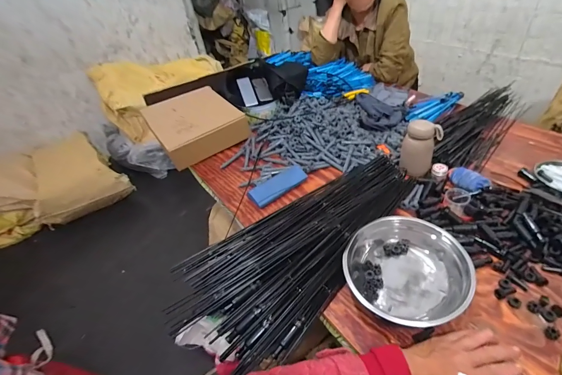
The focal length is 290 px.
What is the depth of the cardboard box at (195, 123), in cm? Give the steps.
Edge pixels: (165, 150), (244, 112)
Physical span ≈ 30.6 cm
Apparent span = sqrt((244 - 165)^2 + (150 - 112)^2) = 88 px
Depth = focal length * physical span / apparent span = 290 * 30.6 / 88 = 100.8 cm
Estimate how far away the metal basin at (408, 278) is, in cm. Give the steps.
Edge pixels: (342, 271), (475, 271)
Physical span ≈ 24.6 cm
Apparent span = 475 - 342 = 133 px
Depth = focal length * physical span / apparent span = 290 * 24.6 / 133 = 53.6 cm
